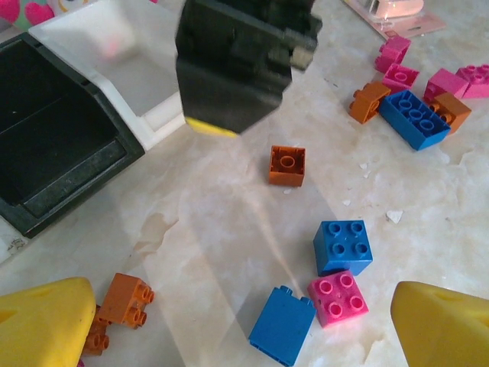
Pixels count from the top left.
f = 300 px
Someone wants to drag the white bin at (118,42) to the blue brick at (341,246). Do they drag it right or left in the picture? right
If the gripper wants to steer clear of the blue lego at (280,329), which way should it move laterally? left
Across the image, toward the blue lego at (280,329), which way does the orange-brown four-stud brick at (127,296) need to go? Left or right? right
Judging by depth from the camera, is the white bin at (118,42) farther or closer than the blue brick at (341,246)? farther
